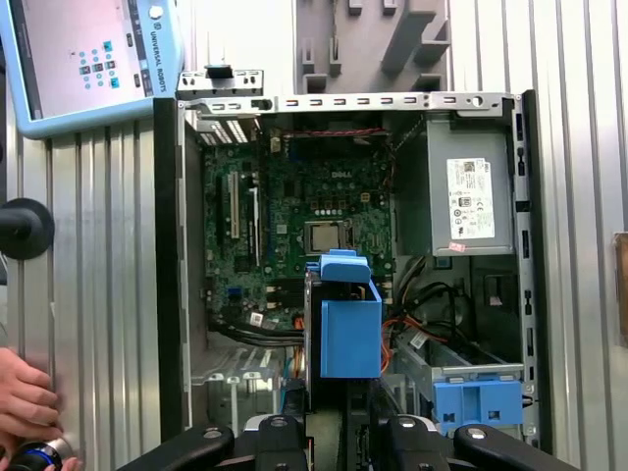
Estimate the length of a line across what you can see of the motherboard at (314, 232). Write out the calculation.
Physical span ≈ 24.2 cm
Endpoints: (205, 234), (390, 231)
Span in the image = √((390 − 205)² + (234 − 231)²) = 185 px
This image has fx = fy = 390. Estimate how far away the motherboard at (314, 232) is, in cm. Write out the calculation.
Distance from the camera = focal length × physical span ÷ span in the image = 390 × 24.2 ÷ 185 = 51.0 cm
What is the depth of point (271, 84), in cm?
53.1
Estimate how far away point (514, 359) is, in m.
0.378
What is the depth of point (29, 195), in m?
0.520
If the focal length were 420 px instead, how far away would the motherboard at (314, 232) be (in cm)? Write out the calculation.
Distance from the camera = focal length × physical span ÷ span in the image = 420 × 24.2 ÷ 185 = 54.9 cm
